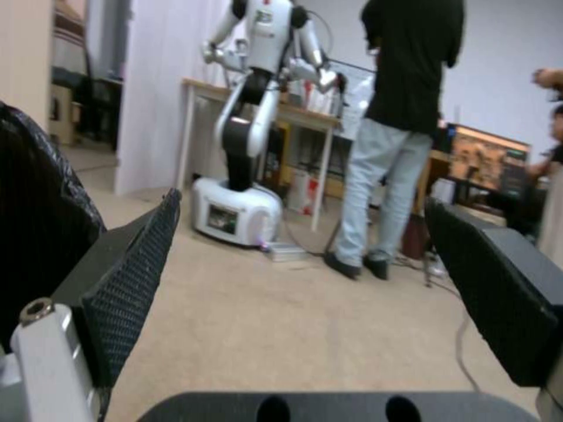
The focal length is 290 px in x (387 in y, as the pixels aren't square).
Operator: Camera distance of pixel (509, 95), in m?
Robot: About 4.043 m.
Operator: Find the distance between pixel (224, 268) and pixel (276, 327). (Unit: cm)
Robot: About 39.7 cm.
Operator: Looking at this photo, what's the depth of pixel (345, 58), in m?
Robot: About 4.299 m.
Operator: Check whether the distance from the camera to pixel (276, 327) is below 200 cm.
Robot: Yes.
